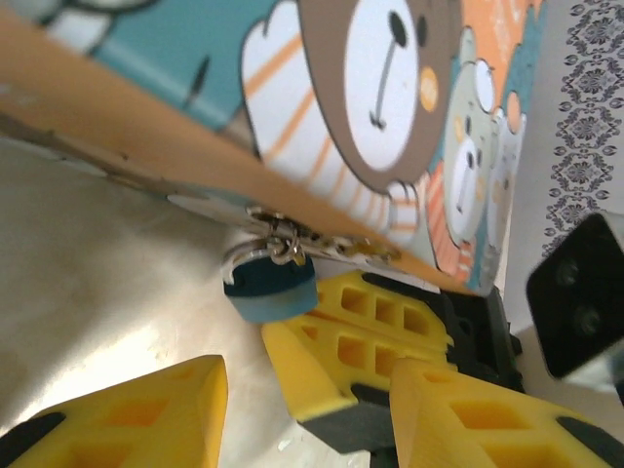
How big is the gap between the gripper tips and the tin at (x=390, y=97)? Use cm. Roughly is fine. 7 centimetres
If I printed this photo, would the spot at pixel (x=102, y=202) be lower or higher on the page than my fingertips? Higher
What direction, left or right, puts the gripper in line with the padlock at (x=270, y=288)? Left
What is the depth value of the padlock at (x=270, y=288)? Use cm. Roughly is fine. 10 centimetres
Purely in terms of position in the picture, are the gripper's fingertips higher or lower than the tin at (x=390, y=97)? Lower
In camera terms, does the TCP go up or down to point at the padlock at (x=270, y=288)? Up
